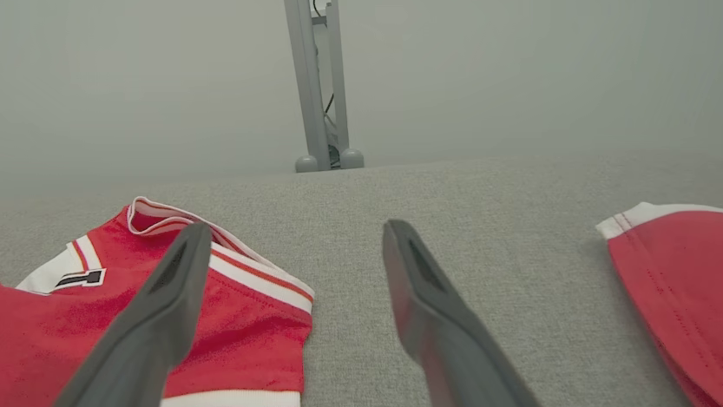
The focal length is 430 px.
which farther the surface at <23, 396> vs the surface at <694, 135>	the surface at <694, 135>
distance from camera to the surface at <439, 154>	0.74 meters
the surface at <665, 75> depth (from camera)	0.68 meters
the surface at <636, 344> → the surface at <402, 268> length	0.20 meters
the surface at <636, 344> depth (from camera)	0.24 meters
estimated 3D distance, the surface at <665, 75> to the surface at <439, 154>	0.33 meters
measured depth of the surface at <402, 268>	0.09 meters
